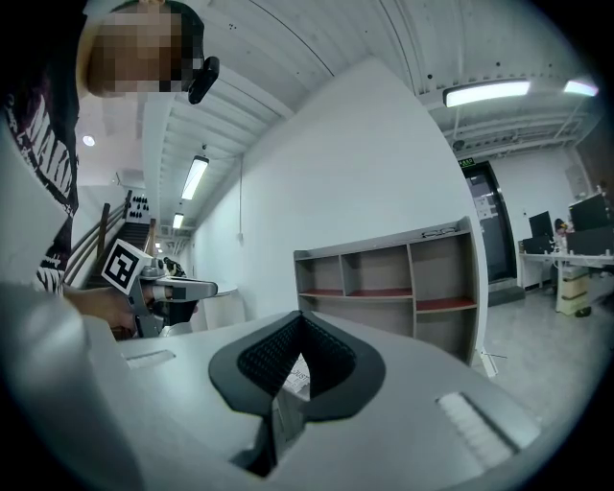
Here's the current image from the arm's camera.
pixel x=413, y=283 distance to camera (inches)	18.6
pixel x=424, y=312 distance to camera (inches)	16.9
pixel x=393, y=212 distance to camera (inches)	25.2
pixel x=188, y=192 distance to camera (inches)	75.1
pixel x=314, y=128 distance to camera (inches)	39.2
pixel x=210, y=248 distance to camera (inches)	99.4
pixel x=245, y=199 depth (inches)	64.6
pixel x=314, y=128 to pixel x=424, y=312 dist (inches)	54.0
